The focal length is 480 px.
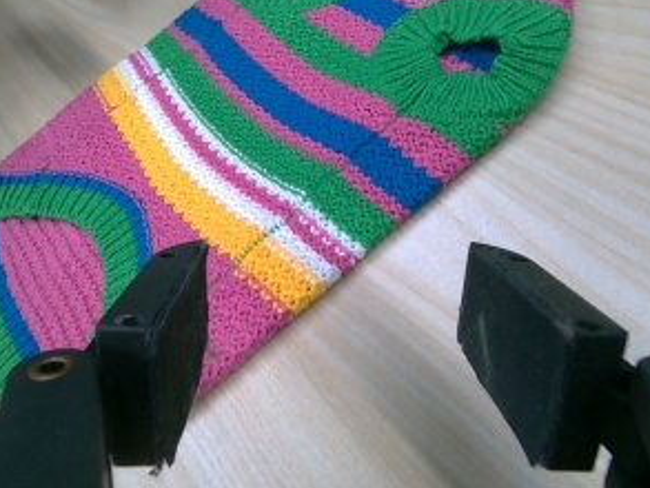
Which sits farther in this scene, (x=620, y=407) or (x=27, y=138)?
(x=27, y=138)

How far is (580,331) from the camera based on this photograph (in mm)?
70

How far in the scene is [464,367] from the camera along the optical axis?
0.466 feet

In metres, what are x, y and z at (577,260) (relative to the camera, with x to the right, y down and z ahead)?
(0.074, 0.005, 0.147)

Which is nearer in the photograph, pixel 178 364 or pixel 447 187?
pixel 178 364

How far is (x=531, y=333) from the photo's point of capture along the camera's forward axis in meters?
0.079

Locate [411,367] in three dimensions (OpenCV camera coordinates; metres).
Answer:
(0.025, 0.036, 0.145)

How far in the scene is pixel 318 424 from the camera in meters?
0.144

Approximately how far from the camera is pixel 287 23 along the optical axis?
20.9 cm

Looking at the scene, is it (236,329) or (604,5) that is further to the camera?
(604,5)

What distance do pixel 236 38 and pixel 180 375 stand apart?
0.175 meters

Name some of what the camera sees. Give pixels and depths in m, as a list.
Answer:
- sweater (262, 129): 0.190 m

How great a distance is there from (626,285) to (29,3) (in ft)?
1.142

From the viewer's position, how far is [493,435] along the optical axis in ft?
0.436

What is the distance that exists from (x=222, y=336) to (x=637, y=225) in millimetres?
130

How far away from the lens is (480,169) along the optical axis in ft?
0.549

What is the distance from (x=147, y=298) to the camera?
0.075 m
